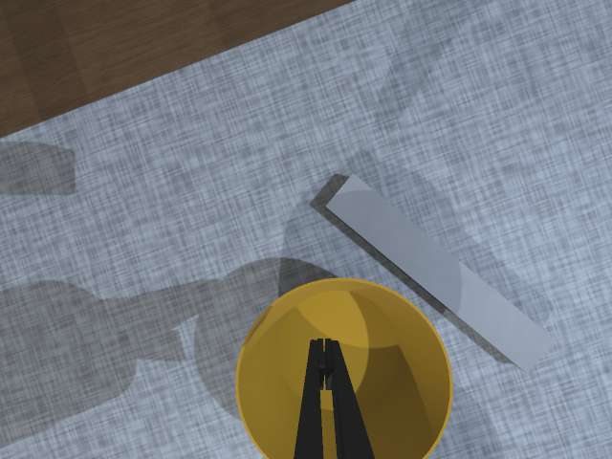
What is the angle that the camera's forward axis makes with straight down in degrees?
Around 2°
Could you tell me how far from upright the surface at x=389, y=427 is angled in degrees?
Around 18°
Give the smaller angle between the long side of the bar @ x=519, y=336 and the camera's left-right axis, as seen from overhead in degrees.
Around 40°
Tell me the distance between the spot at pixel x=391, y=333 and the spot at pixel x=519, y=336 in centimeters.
Around 8cm
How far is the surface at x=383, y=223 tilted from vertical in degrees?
Around 90°
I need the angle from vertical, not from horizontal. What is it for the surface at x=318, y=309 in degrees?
Around 90°
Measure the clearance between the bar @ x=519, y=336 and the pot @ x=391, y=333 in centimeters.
Around 2cm
